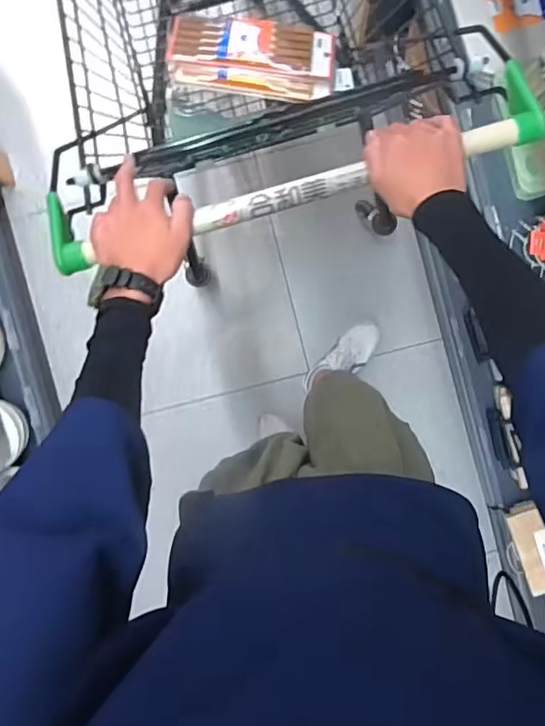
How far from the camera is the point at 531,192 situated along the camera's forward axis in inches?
42.89

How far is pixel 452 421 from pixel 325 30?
1001 mm

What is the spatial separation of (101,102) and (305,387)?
0.881 m

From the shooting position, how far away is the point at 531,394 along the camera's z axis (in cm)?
37.9

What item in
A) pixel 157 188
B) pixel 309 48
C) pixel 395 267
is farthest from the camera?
pixel 395 267

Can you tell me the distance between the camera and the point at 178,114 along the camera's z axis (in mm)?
1084

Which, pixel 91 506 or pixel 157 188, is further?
pixel 157 188

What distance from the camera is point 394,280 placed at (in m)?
1.511

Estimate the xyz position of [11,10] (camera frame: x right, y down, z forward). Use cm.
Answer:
(-73.0, -99.1, 156.2)

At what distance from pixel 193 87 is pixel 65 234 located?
0.611 metres

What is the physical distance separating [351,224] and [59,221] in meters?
1.038

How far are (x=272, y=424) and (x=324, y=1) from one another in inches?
40.95

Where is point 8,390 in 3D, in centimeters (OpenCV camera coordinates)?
(-67.9, 7.0, 145.2)

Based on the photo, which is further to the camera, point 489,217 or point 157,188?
point 489,217

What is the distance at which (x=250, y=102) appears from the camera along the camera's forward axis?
1.121 m

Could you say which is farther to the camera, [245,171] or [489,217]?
[245,171]

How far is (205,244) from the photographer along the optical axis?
1.544 m

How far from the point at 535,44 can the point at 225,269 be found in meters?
0.905

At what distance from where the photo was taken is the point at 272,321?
1.591m

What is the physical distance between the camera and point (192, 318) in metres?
1.596

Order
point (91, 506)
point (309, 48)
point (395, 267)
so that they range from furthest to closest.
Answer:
1. point (395, 267)
2. point (309, 48)
3. point (91, 506)

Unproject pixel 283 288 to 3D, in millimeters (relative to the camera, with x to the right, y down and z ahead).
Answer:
(33, -214, 1576)

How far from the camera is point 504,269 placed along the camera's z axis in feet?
1.526
